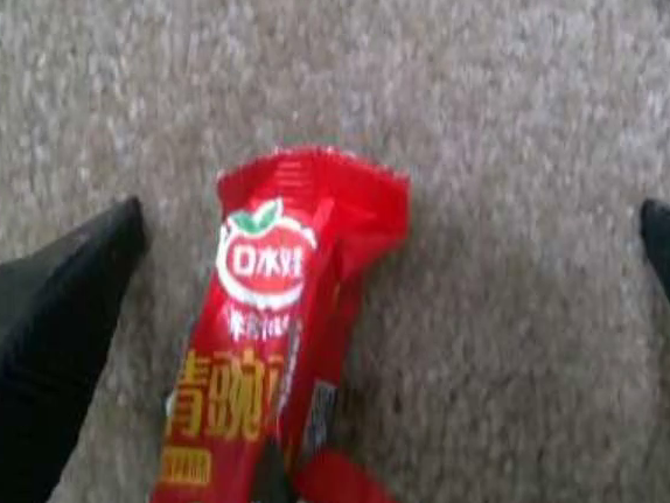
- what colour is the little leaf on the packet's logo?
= the leaf is green.
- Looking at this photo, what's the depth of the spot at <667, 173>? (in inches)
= 5.1
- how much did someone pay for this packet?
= i can't tell what it cost from the photo.
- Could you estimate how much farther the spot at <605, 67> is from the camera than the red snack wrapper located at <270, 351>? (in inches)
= 0.9
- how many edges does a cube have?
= 12 edges
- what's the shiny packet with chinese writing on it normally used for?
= holding a snack
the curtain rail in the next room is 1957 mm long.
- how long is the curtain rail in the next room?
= 1957 mm
